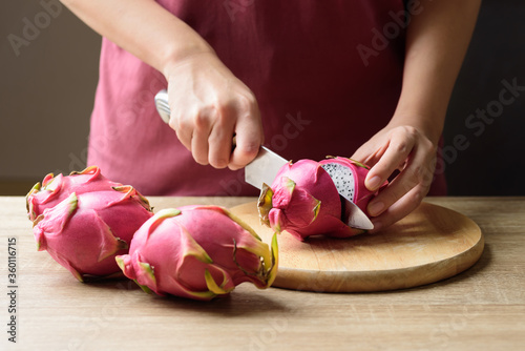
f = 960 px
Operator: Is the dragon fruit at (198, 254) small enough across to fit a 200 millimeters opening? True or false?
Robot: true
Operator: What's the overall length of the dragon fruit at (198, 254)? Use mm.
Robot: 130 millimeters
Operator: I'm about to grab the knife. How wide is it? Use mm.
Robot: 40 millimeters
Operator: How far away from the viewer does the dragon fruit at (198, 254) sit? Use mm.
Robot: 766 millimeters
